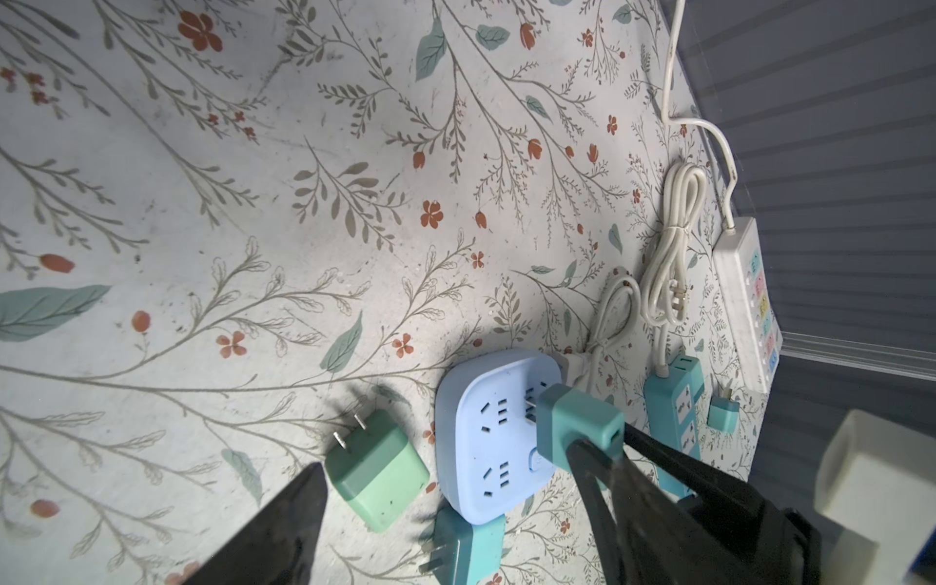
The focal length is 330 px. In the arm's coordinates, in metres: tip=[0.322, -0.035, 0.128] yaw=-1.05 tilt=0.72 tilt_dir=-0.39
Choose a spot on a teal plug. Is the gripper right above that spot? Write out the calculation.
Teal plug: at (466, 545)
Where the gripper would land: (350, 379)
Offset right in the image ≈ 0.066 m
Offset up in the image ≈ -0.108 m
Image right, in the arm's axes = (cos(yaw), sin(yaw)) = (cos(-1.05), sin(-1.05)) = (0.498, -0.867)
Image up, in the arm's axes = (-sin(yaw), cos(yaw)) = (0.867, 0.498)
Move = offset right × image right + offset up × image up = 0.066 × (0.498, -0.867) + (-0.108) × (0.867, 0.498) = (-0.061, -0.111) m
Target = tip + move = (0.322, -0.035) + (-0.061, -0.111) = (0.261, -0.146) m
Length of the move = √((-0.061)² + (-0.111)²) = 0.127 m
Lined up (within 0.02 m)? 0.127 ≥ 0.02, so no
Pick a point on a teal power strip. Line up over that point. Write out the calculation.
Teal power strip: at (671, 395)
Where the gripper would land: (350, 379)
Offset right in the image ≈ 0.336 m
Offset up in the image ≈ -0.066 m
Image right, in the arm's axes = (cos(yaw), sin(yaw)) = (cos(-1.05), sin(-1.05)) = (0.498, -0.867)
Image up, in the arm's axes = (-sin(yaw), cos(yaw)) = (0.867, 0.498)
Move = offset right × image right + offset up × image up = 0.336 × (0.498, -0.867) + (-0.066) × (0.867, 0.498) = (0.110, -0.324) m
Target = tip + move = (0.322, -0.035) + (0.110, -0.324) = (0.432, -0.359) m
Length of the move = √(0.110² + (-0.324)²) = 0.342 m
Lined up already (within 0.02 m)? 0.342 ≥ 0.02, so no
